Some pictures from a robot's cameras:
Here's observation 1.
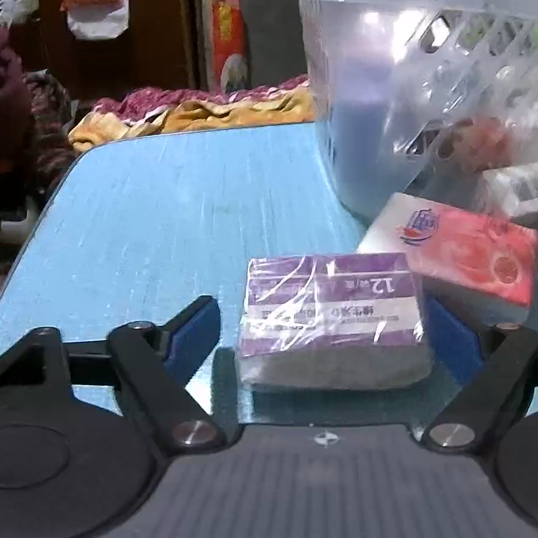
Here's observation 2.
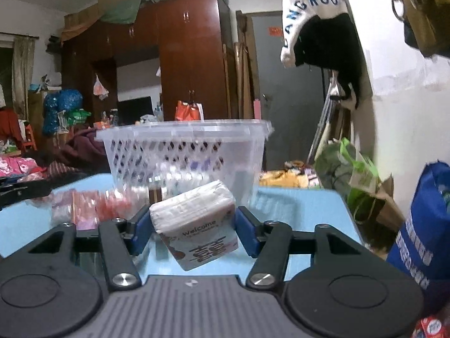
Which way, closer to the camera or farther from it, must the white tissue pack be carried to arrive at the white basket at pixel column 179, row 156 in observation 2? Farther
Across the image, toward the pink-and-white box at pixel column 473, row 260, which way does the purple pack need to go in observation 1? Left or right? Right
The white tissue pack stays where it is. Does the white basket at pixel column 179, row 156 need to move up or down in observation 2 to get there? Down
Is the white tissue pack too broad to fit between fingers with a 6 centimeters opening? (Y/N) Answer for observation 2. N
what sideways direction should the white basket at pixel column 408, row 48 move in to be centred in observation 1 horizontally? Left
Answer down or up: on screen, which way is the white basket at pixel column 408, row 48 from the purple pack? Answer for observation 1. Up
